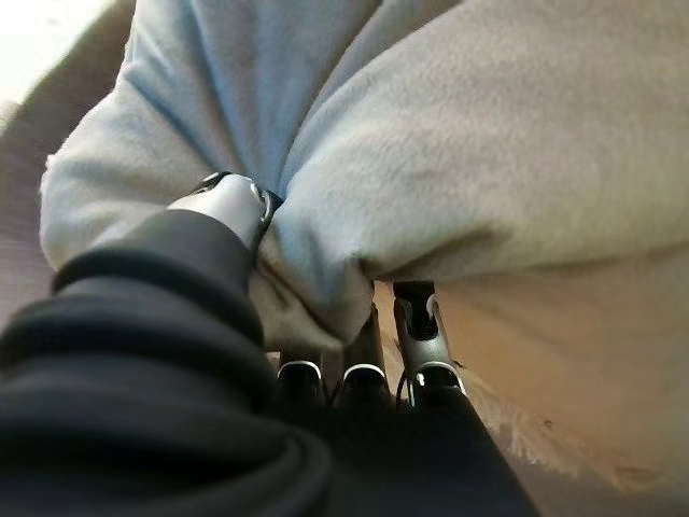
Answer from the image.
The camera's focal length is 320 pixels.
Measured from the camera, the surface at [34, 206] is 58 cm away.
